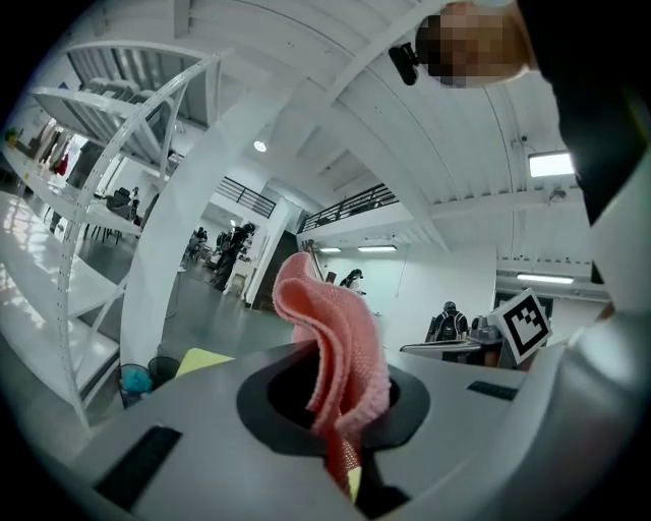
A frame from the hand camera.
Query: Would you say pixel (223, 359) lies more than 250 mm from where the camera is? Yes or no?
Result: Yes.
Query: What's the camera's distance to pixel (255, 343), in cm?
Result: 155.3 cm.
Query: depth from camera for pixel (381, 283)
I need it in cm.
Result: 381.2 cm.
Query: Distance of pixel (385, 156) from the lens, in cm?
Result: 152.7 cm.
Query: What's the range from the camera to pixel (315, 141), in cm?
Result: 478.7 cm.
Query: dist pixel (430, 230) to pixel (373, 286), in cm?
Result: 212.0 cm.
